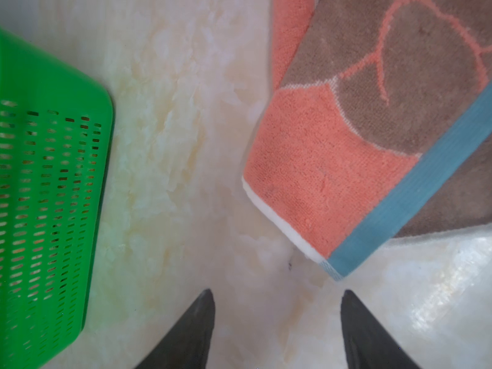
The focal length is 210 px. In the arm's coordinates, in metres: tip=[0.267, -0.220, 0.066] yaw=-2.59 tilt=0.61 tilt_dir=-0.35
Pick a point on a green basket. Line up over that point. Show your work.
Green basket: pixel (50, 109)
Going straight down, the gripper lands at: (305, 260)
Gap right in the picture ≈ -0.199 m
Gap up in the picture ≈ 0.108 m
Picture right, in the arm's axes = (cos(yaw), sin(yaw)) = (cos(-2.59), sin(-2.59)) = (-0.852, -0.524)
Picture up, in the arm's axes = (-sin(yaw), cos(yaw)) = (0.524, -0.852)
Move = gap right * picture right + gap up * picture up = -0.199 * (-0.852, -0.524) + 0.108 * (0.524, -0.852) = (0.226, 0.012) m
New position = tip + move = (0.267, -0.220) + (0.226, 0.012) = (0.493, -0.208) m
Distance to move = sqrt(0.226^2 + 0.012^2) = 0.226 m
Lined up to begin with (within 0.02 m)? 0.226 >= 0.02, so no
